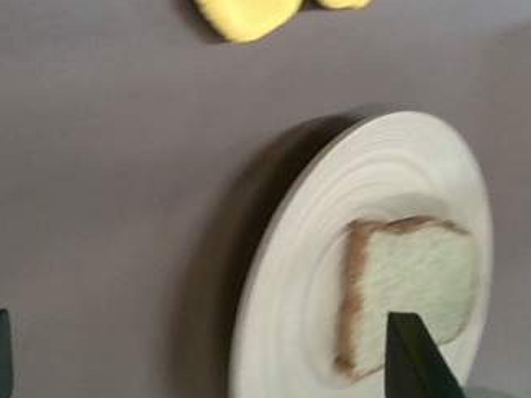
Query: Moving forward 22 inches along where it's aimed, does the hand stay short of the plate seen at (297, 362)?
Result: no
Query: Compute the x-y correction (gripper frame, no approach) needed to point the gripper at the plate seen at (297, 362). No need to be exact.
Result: right 5 centimetres, down 14 centimetres
